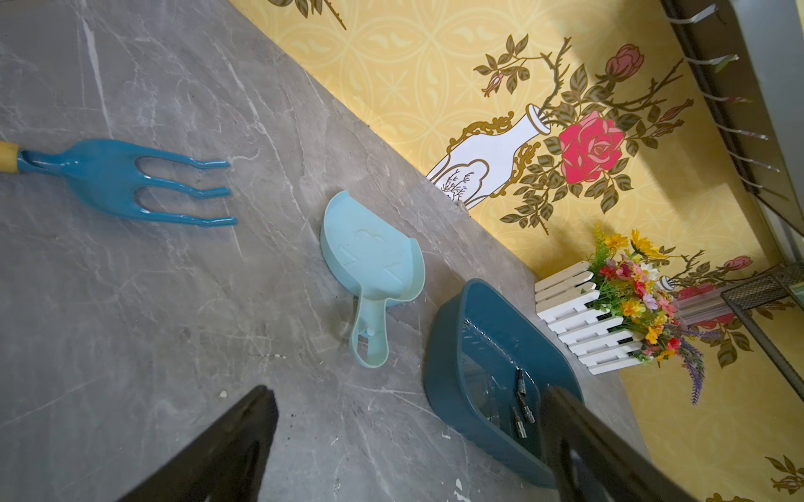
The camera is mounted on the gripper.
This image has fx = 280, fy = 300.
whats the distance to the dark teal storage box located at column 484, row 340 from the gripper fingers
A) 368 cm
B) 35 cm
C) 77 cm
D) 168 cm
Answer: B) 35 cm
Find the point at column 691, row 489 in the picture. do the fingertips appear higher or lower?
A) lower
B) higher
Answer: B) higher
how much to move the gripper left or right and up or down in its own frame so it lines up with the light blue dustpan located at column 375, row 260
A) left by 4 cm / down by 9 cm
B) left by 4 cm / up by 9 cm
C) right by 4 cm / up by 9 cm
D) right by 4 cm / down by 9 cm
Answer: A) left by 4 cm / down by 9 cm
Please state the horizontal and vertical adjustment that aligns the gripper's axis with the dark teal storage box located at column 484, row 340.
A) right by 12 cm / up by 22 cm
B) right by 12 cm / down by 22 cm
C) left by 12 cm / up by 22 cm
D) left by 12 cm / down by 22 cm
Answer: B) right by 12 cm / down by 22 cm
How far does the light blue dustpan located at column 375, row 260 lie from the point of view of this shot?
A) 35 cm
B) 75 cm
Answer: A) 35 cm
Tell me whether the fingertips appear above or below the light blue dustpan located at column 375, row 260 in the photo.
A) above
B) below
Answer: B) below
